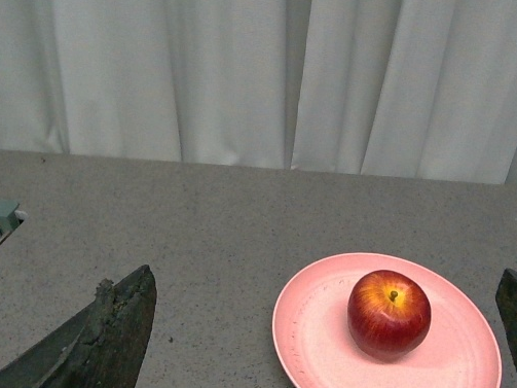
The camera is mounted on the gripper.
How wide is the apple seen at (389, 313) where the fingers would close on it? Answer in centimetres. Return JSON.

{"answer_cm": 8.1}

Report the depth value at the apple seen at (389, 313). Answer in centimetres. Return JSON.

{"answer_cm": 37.5}

